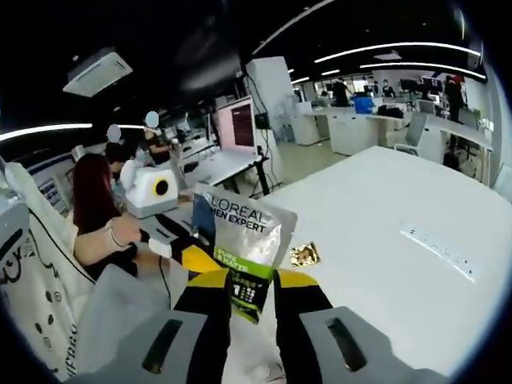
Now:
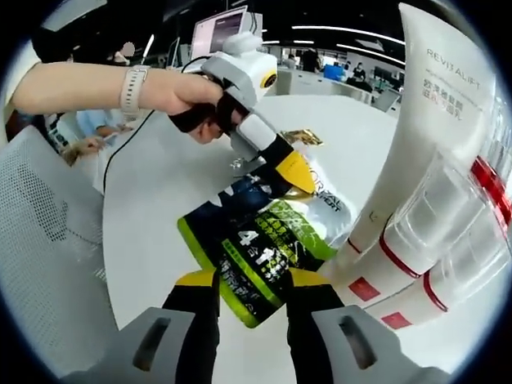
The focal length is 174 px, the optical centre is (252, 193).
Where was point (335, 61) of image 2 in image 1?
[364, 84]
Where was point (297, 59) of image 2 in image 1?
[330, 93]
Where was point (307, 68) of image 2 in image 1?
[341, 102]
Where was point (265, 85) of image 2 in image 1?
moved
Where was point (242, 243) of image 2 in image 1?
moved
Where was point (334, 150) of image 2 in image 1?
[330, 267]
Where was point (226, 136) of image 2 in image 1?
hidden
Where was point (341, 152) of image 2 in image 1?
[333, 268]
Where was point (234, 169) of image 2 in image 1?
hidden
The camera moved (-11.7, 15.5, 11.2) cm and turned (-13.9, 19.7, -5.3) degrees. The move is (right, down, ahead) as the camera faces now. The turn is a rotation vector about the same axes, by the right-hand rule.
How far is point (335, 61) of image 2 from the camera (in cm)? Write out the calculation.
Same point in image 1: (364, 84)
Lens distortion: too large to triangulate
Estimated depth ≈ 329.4 cm
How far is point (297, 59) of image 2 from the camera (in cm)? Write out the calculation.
Same point in image 1: (330, 93)
Lens distortion: too large to triangulate
Estimated depth ≈ 316.7 cm
